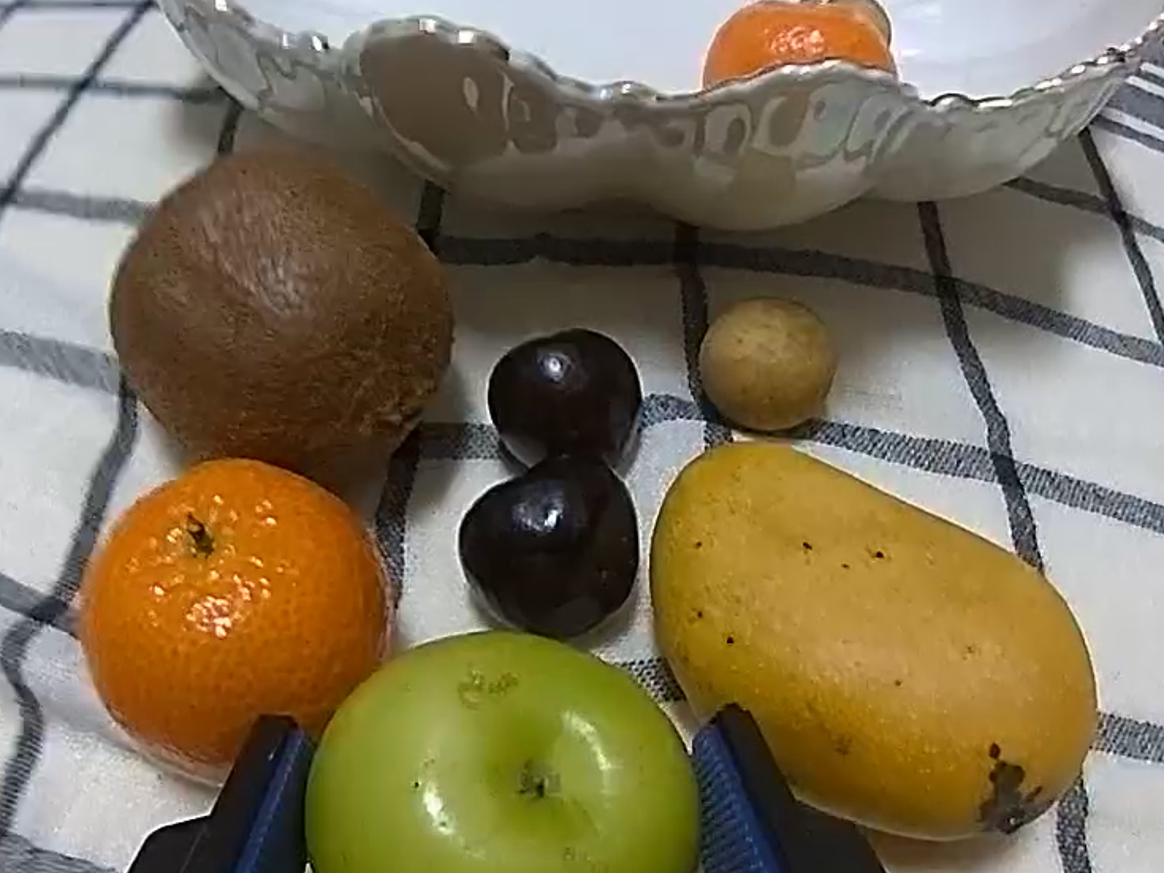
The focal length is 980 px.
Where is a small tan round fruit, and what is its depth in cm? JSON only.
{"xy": [768, 363], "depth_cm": 17.0}
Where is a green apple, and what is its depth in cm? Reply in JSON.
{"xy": [504, 818], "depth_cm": 9.9}
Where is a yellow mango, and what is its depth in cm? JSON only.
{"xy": [868, 644], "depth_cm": 12.2}
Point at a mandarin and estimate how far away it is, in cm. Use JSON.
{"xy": [235, 604], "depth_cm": 12.5}
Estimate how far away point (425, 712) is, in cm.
10.6
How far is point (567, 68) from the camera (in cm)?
25.0
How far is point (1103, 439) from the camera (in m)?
0.181
